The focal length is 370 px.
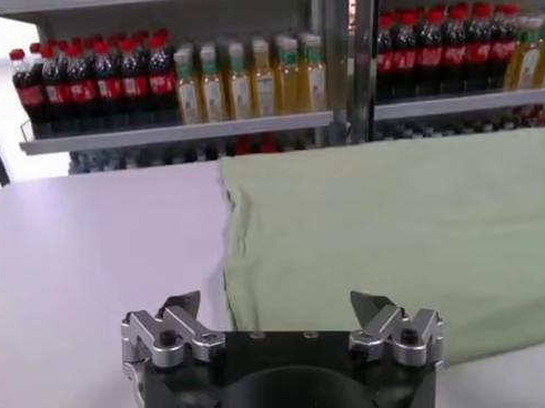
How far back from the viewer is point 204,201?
437mm

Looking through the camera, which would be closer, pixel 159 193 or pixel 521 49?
pixel 159 193

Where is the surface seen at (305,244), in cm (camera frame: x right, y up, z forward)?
(3.1, -3.8, 34.7)

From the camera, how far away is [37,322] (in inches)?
10.64

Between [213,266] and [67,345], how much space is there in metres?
0.127

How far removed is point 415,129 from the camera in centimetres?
132.4

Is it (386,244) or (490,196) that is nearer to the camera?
(386,244)

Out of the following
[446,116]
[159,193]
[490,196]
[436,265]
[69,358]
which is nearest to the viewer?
[69,358]

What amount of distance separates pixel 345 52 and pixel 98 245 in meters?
0.819

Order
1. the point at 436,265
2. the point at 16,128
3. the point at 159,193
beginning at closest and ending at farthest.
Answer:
1. the point at 436,265
2. the point at 159,193
3. the point at 16,128

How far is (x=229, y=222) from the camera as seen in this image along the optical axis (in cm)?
39.1

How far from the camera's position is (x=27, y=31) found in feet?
4.571

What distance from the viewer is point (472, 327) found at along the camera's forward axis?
249 millimetres

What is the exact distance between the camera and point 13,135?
1577 millimetres

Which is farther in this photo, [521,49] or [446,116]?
[446,116]

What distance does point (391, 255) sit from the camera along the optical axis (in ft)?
1.068

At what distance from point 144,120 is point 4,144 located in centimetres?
100.4

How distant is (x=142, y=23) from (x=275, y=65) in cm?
52.8

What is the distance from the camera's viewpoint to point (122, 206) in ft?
1.431

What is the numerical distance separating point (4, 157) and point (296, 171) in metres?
0.916

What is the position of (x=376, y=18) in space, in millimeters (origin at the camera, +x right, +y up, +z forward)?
(253, 452, 909)

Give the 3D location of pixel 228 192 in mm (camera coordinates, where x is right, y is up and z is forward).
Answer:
(-55, 14, 449)

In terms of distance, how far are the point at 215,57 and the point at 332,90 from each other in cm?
34.1
